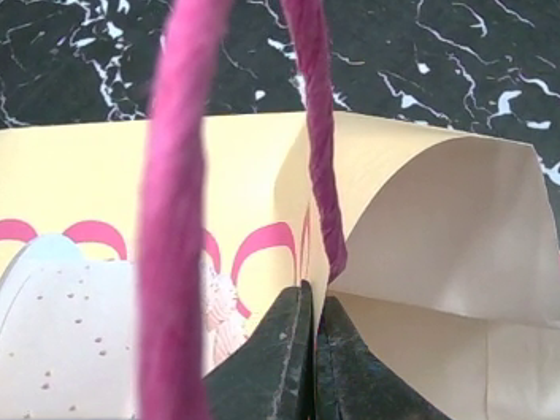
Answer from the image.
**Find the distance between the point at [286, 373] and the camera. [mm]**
93 mm.

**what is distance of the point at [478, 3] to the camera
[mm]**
368 mm.

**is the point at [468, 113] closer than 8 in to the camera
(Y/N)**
N.

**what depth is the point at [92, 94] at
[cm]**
41.7 cm.

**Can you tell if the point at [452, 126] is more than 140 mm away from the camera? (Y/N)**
Y.

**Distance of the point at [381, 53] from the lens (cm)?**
37.3 cm.

